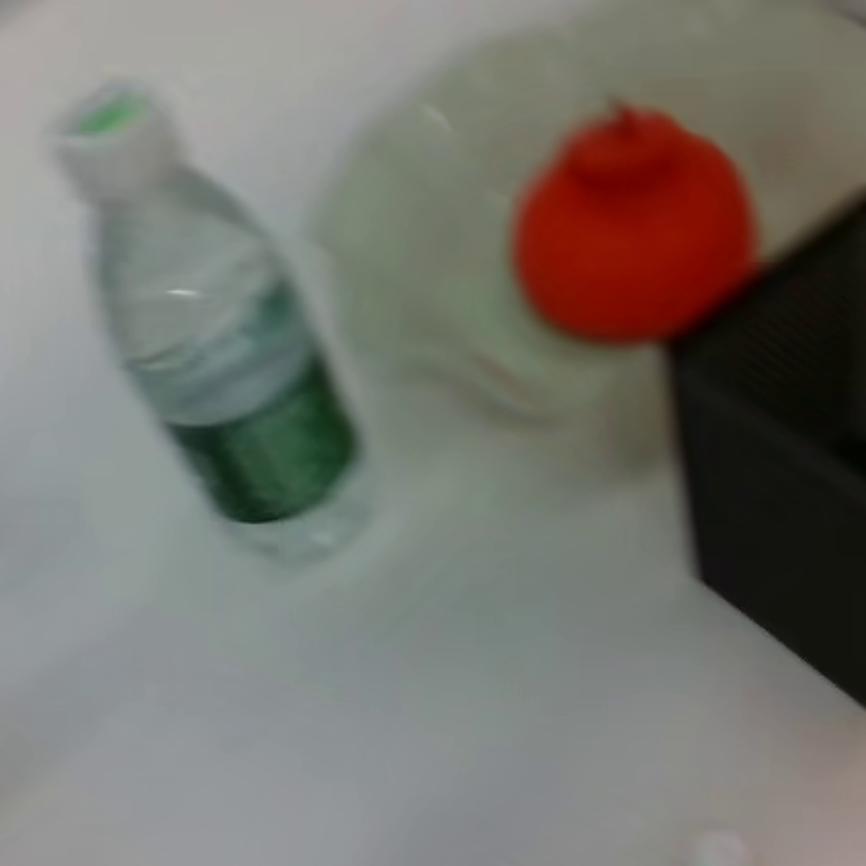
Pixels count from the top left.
(1) If the photo were mistakenly rotated 180 degrees and then flipped top-to-bottom, which side of centre would the bottle near [220, 359] be on, right or left?
1: right
2: left
Solution: 1
(2) If a curtain were drawn across the photo starting from the left edge, would the pen holder near [846, 471] be hidden before the centre is?
1: yes
2: no
Solution: 2
